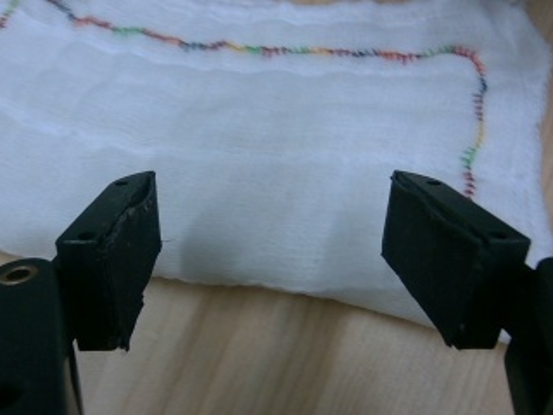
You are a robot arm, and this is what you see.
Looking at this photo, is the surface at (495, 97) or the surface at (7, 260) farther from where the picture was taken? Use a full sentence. Of the two, the surface at (495, 97) and the surface at (7, 260), the farther is the surface at (495, 97).
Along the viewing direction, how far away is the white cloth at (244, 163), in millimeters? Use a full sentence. The distance from the camera to the white cloth at (244, 163) is 148 millimetres.
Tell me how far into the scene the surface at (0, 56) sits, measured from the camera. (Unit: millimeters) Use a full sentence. In camera coordinates, the surface at (0, 56) has a depth of 165 millimetres.
